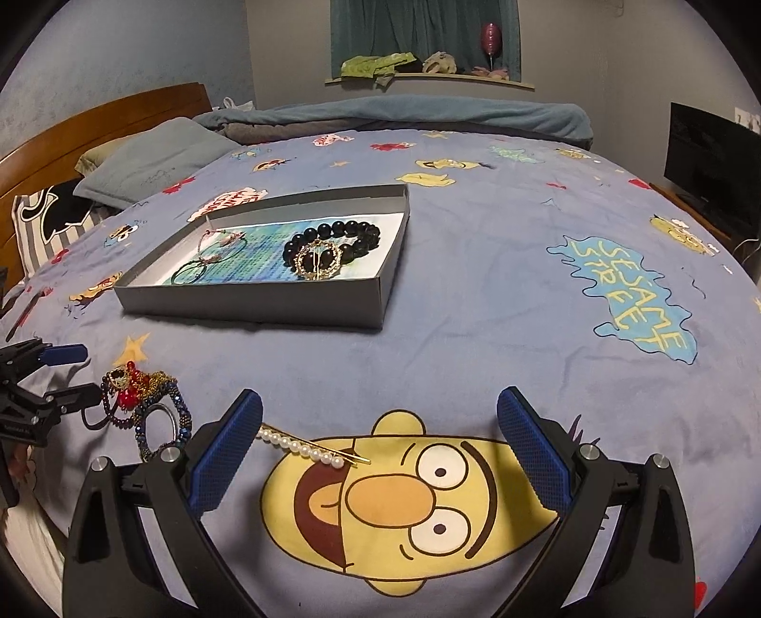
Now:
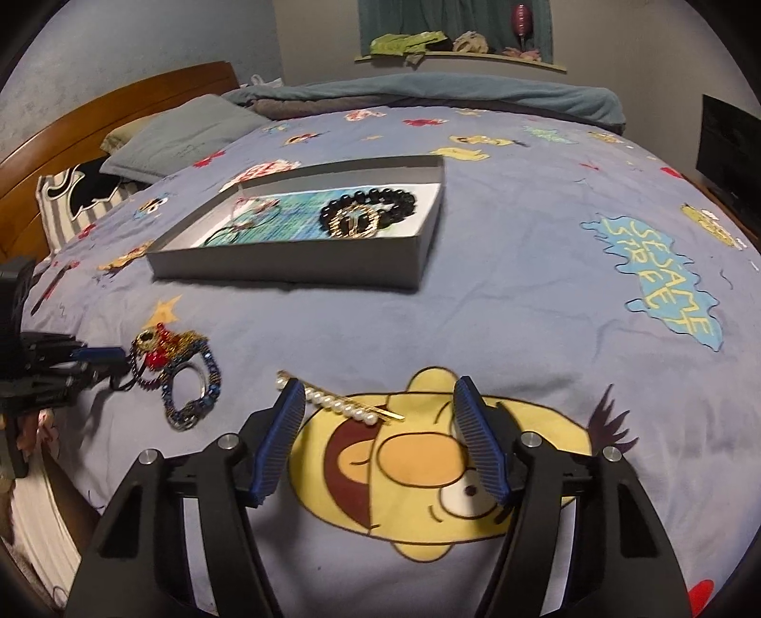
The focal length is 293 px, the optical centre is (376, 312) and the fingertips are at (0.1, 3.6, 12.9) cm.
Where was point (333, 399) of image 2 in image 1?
[300, 444]
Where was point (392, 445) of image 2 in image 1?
[360, 487]
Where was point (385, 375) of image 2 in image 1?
[350, 419]
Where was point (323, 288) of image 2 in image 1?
[288, 329]
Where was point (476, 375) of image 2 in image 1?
[440, 417]
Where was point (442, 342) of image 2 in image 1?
[405, 385]
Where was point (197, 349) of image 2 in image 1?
[166, 391]
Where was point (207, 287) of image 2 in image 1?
[174, 326]
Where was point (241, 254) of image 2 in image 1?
[206, 293]
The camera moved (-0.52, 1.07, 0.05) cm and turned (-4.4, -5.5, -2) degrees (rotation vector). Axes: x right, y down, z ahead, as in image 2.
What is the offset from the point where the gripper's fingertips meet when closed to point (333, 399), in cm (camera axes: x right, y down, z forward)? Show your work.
In image 1: (300, 444)
Lens distortion: too large to triangulate
Depth ≈ 13.6 cm
Right of the camera ≈ -2.1 cm
Down from the camera ≈ 4.2 cm
Offset = (right, down, depth) - fingertips = (-2.1, 4.2, 13.6) - (0.1, 3.6, 12.9) = (-2.2, 0.6, 0.7) cm
Between the fingers? maybe
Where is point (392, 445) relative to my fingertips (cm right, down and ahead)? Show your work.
In image 1: (360, 487)
Lens distortion: too large to triangulate
Depth ≈ 11.8 cm
Right of the camera ≈ 0.7 cm
Down from the camera ≈ 5.8 cm
Offset = (right, down, depth) - fingertips = (0.7, 5.8, 11.8) - (0.1, 3.6, 12.9) = (0.6, 2.2, -1.1) cm
Between the fingers? maybe
